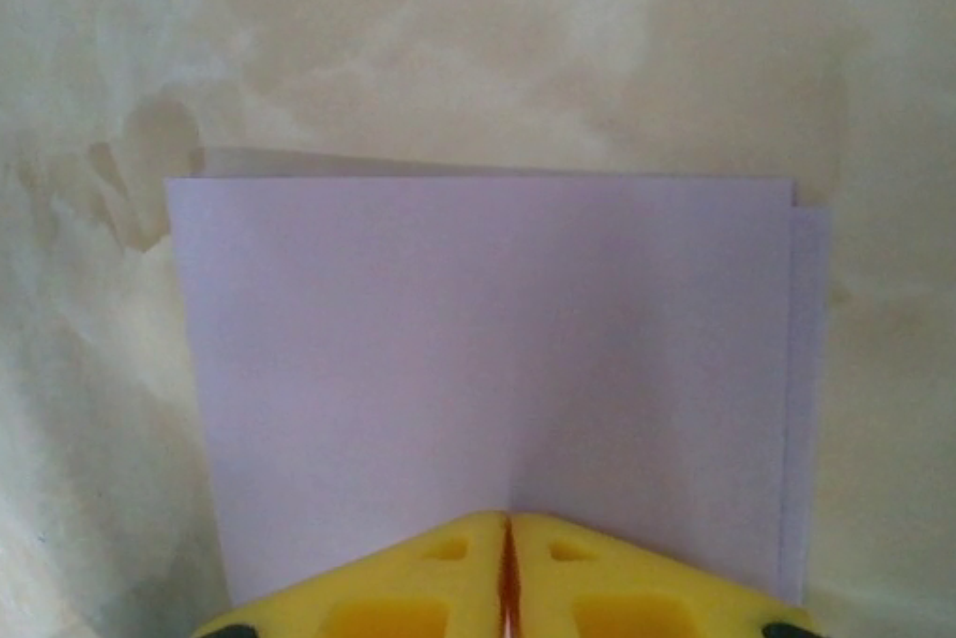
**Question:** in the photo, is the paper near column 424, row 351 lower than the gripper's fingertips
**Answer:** nope

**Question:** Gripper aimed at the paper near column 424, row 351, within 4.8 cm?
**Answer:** yep

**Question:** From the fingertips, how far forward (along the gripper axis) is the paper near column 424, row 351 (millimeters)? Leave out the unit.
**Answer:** 13

